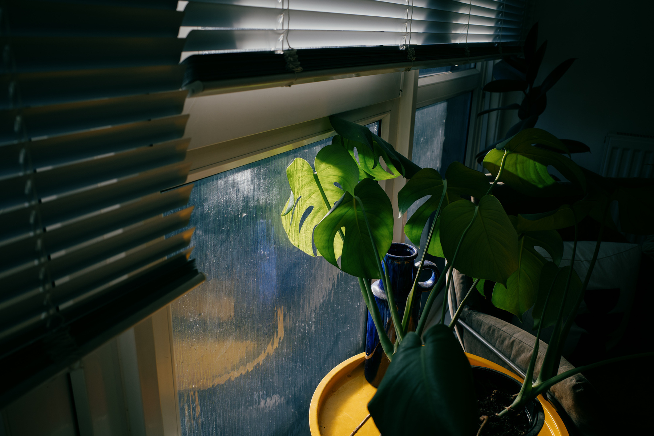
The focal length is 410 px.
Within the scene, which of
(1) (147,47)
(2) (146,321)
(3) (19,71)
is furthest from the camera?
(2) (146,321)

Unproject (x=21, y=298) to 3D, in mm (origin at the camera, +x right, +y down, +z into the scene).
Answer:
(-332, 88, 445)

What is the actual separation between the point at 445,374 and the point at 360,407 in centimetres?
59

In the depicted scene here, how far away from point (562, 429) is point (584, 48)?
219 centimetres

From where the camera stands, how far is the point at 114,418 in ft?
1.96

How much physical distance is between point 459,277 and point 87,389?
104 cm

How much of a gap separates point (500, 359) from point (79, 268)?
105 centimetres

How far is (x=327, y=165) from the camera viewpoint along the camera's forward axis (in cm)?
76

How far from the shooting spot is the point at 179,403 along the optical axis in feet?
2.42

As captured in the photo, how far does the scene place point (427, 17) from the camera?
3.66ft

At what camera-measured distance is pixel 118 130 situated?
0.44 meters

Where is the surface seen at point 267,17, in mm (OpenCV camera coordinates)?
(-89, -298, 607)

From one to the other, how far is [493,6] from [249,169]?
1438 mm

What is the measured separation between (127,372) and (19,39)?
45 cm

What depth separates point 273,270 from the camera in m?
0.92

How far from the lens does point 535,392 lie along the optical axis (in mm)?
748

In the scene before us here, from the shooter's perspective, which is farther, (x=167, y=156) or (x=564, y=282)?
(x=564, y=282)

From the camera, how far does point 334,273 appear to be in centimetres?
117

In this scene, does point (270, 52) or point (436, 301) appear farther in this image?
point (436, 301)

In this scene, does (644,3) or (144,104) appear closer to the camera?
(144,104)

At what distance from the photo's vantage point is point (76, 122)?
0.40 meters

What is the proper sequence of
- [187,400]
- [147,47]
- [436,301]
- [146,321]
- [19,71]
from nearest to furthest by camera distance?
[19,71] → [147,47] → [146,321] → [187,400] → [436,301]

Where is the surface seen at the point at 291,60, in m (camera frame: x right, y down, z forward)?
(-0.05, -0.24, 0.61)
